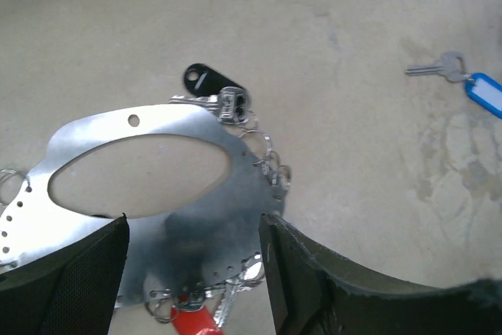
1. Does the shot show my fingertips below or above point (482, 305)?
The fingertips appear above point (482, 305) in the shot.
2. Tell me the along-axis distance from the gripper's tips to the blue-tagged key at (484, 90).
12 cm in the pointing direction.
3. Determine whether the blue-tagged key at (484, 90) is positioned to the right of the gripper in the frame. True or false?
true
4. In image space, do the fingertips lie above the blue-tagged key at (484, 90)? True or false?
False.
